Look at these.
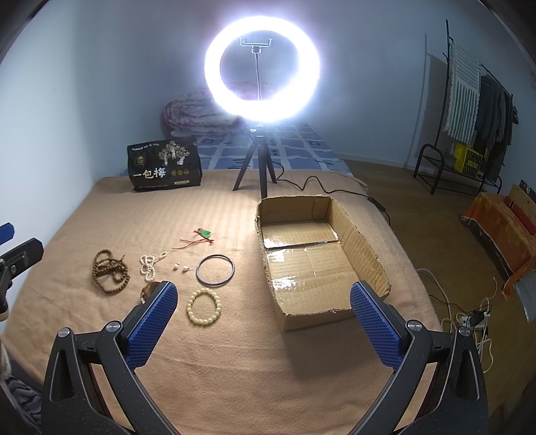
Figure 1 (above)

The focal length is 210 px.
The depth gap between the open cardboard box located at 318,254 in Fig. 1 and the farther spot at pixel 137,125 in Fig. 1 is 454 millimeters.
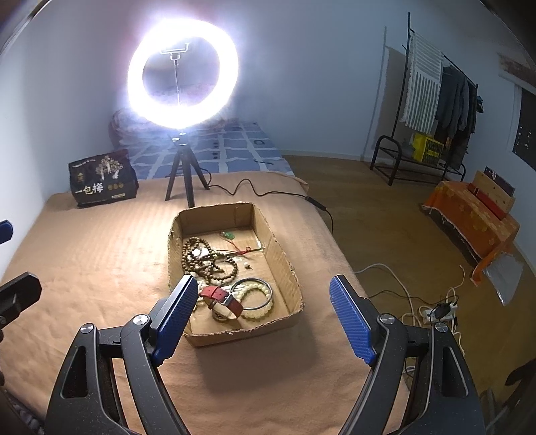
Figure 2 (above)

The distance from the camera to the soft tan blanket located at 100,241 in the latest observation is 383 millimeters.
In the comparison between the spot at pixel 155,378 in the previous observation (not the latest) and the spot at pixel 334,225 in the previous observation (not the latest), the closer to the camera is the spot at pixel 155,378 in the previous observation (not the latest).
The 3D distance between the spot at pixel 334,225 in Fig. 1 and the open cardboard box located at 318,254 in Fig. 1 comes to 86 millimeters.
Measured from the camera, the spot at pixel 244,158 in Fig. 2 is 833 millimeters away.
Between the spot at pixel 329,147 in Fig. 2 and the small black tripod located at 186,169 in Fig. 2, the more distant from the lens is the spot at pixel 329,147 in Fig. 2.
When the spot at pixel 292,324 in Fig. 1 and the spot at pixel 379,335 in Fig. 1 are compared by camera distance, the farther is the spot at pixel 292,324 in Fig. 1.
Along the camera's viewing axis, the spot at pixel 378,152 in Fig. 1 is 1696 millimeters out.
